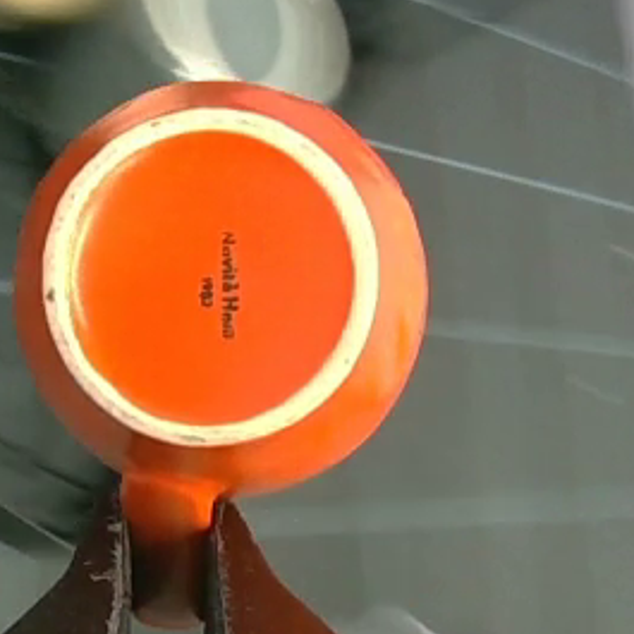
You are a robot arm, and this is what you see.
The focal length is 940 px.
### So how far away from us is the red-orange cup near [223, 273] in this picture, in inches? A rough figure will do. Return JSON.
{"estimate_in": 4}

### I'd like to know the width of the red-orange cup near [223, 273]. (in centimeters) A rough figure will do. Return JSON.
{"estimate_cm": 5}

